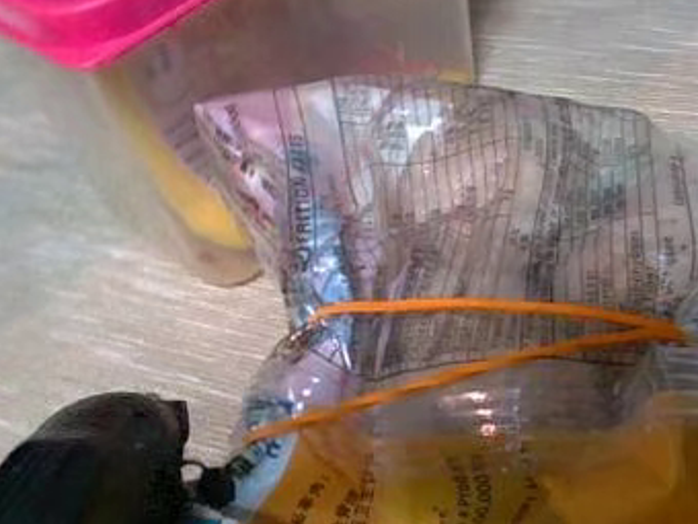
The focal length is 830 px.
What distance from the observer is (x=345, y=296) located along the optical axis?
0.368 ft

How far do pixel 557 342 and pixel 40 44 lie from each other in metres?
0.15

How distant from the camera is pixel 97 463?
0.07 m

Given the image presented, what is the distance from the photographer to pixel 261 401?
0.10 metres

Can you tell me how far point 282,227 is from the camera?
0.372 ft

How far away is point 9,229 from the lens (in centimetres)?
28.7

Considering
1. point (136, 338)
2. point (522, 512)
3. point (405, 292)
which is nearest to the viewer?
point (522, 512)

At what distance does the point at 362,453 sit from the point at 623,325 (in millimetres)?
34

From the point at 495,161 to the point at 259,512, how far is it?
5.7cm

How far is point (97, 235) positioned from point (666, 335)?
20.9 cm

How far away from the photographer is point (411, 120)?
12.1 centimetres

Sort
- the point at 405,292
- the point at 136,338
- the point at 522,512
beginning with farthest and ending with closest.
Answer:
the point at 136,338
the point at 405,292
the point at 522,512

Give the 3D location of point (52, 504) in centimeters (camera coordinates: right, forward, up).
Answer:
(-2.5, 6.9, -2.0)

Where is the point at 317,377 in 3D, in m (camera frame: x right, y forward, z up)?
(-0.004, 0.098, -0.014)

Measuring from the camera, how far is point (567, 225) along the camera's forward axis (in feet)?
0.35

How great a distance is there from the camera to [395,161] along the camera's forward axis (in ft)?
0.41

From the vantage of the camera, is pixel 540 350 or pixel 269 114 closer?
pixel 540 350

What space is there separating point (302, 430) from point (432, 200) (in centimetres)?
3.7

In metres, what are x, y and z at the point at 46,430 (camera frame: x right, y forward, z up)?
(-0.029, 0.081, -0.016)

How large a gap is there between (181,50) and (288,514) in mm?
134

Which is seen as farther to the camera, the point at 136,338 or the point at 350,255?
the point at 136,338

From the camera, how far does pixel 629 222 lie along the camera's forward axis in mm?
106
